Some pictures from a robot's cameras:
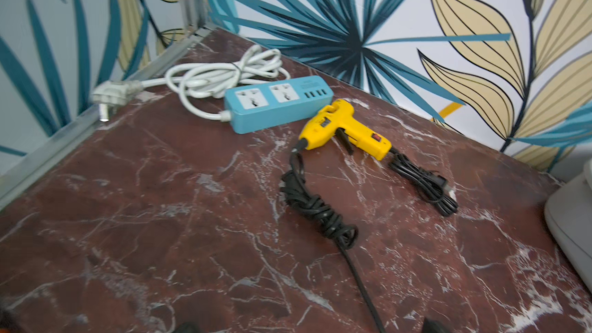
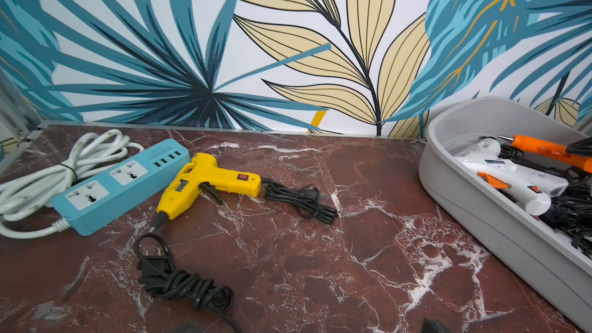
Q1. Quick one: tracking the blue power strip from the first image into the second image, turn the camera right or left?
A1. left

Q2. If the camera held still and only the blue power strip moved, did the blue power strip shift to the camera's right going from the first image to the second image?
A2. no

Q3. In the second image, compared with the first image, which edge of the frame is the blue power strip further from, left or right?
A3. right

